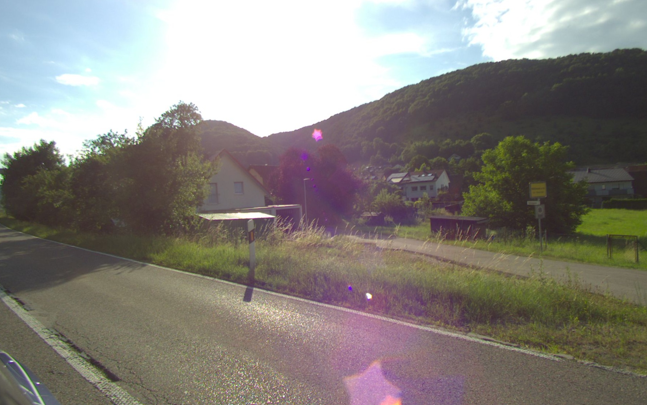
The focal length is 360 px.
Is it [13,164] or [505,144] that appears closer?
[505,144]

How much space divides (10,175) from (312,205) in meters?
32.3

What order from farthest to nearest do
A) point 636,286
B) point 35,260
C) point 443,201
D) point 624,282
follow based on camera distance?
point 443,201
point 35,260
point 624,282
point 636,286

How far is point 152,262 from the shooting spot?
9.26 meters

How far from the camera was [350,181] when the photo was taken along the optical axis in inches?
1725

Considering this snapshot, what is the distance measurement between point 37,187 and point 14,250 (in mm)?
27748

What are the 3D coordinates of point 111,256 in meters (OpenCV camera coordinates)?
(-6.32, 1.56, 10.76)

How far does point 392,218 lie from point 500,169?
55.7 feet

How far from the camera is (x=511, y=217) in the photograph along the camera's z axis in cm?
3036

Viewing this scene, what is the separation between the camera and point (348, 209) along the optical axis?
137ft

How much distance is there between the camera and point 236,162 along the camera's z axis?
37.8m

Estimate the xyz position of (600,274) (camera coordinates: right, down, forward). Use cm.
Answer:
(744, 188, 989)

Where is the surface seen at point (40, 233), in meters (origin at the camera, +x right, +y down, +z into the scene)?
(-15.68, 1.68, 19.87)

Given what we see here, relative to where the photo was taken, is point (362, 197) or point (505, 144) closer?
point (505, 144)

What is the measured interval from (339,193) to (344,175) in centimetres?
225

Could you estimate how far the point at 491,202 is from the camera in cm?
3169

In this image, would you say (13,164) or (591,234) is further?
(13,164)

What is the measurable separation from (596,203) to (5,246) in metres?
94.0

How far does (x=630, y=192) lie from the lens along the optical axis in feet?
242

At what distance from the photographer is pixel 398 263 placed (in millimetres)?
13209

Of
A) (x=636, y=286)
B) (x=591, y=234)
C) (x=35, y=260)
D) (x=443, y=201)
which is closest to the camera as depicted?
(x=636, y=286)

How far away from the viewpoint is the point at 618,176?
77138 millimetres

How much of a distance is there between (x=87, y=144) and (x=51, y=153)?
27729mm
